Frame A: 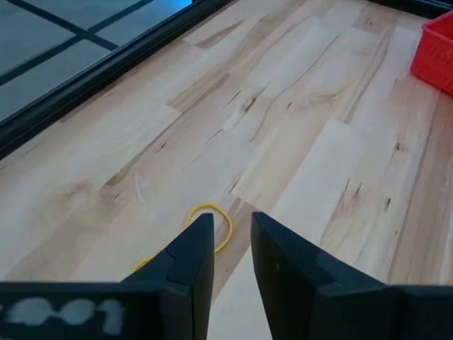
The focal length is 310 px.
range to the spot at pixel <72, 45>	183.9 centimetres
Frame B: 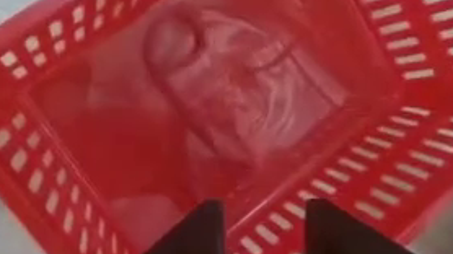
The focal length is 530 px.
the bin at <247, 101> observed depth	19.9 centimetres
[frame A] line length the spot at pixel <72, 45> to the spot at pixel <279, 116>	195.2 centimetres
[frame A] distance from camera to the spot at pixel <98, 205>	24.6 centimetres
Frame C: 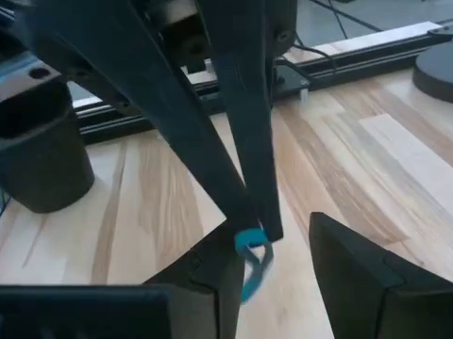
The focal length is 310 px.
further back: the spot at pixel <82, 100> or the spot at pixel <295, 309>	the spot at pixel <82, 100>
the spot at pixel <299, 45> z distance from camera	59.1 centimetres
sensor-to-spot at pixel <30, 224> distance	35.3 centimetres
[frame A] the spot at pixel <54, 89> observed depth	30.4 centimetres
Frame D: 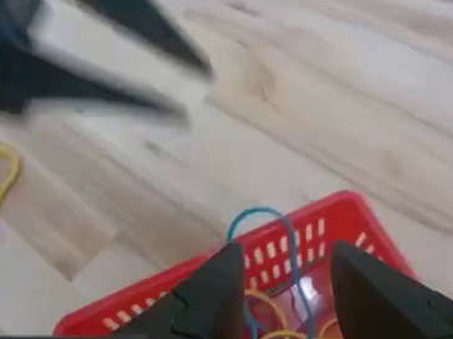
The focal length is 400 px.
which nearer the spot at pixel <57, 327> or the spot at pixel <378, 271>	the spot at pixel <378, 271>
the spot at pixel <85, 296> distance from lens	24.3 centimetres
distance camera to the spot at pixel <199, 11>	36.7 centimetres
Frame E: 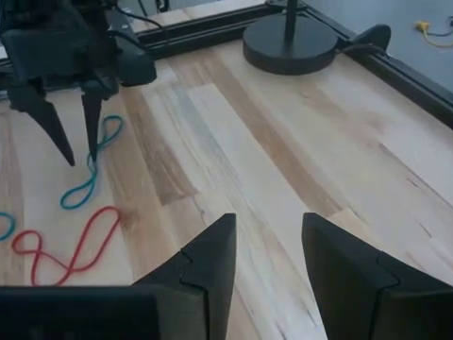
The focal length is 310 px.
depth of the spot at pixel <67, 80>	30.3 centimetres
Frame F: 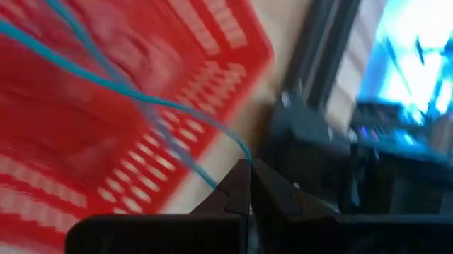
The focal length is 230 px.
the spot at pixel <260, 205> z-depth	8.3 centimetres
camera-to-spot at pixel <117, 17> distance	13.7 centimetres
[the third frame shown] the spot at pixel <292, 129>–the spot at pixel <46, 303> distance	38.8 centimetres
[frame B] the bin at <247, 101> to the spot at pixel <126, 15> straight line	5.4 centimetres
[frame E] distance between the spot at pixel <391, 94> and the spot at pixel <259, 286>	33.1 centimetres
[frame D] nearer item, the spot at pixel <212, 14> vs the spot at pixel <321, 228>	the spot at pixel <321, 228>
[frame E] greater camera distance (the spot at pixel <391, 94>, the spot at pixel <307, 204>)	the spot at pixel <391, 94>
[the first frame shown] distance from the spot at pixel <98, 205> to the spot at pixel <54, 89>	14.5 centimetres
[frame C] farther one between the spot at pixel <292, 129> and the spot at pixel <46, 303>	the spot at pixel <292, 129>
